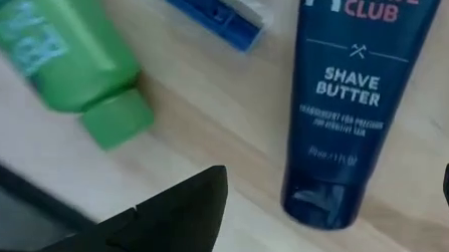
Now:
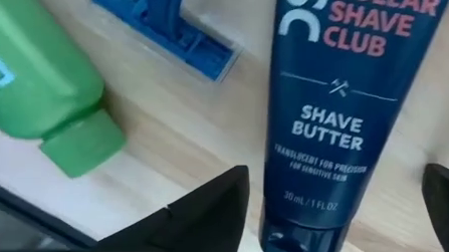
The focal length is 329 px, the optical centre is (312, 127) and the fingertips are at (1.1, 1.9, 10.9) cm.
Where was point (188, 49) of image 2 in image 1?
[223, 23]
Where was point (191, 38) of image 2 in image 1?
[226, 14]
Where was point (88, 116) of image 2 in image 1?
[121, 94]
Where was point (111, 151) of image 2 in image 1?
[140, 128]
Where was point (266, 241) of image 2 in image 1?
[290, 200]
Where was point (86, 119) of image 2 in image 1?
[119, 97]
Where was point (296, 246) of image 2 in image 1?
[319, 203]
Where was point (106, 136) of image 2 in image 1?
[136, 113]
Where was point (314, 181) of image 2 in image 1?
[336, 136]
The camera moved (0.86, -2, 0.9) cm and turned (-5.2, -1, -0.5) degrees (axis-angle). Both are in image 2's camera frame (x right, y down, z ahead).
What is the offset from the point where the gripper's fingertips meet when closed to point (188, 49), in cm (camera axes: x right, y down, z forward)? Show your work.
In image 1: (223, 23)
Lens distortion: small
Corrected for the turn = (223, 23) rotated by (5.2, 1, 0.5) degrees = (227, -11)
Shift in y = -11 - 49 = -60 px
Pixels from centre = -11 - 127 = -138 px
Depth = (focal length * move down - pixels from centre * move ahead) / shift = (329 * (-2) - (-138) * 0.9) / (-60) = (-658 - (-124.2)) / (-60) = -533.8 / (-60) = 8.9 cm
Right of the camera = (x - centre x) * depth / focal length = (188 - 312) * 8.9 / 329 = -3.4 cm
Down from the camera = (y - centre y) * depth / focal length = (49 - 127) * 8.9 / 329 = -2.1 cm
Offset = (right, down, depth) - fingertips = (-3.4, -2.1, 8.9) - (1.1, 1.9, 10.9) = (-4.5, -4.0, -2.0) cm
Between the fingers? no
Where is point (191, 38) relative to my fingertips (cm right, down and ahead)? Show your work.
In image 1: (226, 14)
Lens distortion: small
Corrected for the turn = (226, 14) rotated by (5.2, 1, 0.5) degrees = (230, -21)
Shift in y = -21 - 38 = -59 px
Pixels from centre = -21 - 127 = -148 px
Depth = (focal length * move down - pixels from centre * move ahead) / shift = (329 * (-2) - (-148) * 0.9) / (-59) = (-658 - (-133.2)) / (-59) = -524.8 / (-59) = 8.9 cm
Right of the camera = (x - centre x) * depth / focal length = (191 - 312) * 8.9 / 329 = -3.3 cm
Down from the camera = (y - centre y) * depth / focal length = (38 - 127) * 8.9 / 329 = -2.4 cm
Offset = (right, down, depth) - fingertips = (-3.3, -2.4, 8.9) - (1.1, 1.9, 10.9) = (-4.4, -4.3, -2.0) cm
Between the fingers? no
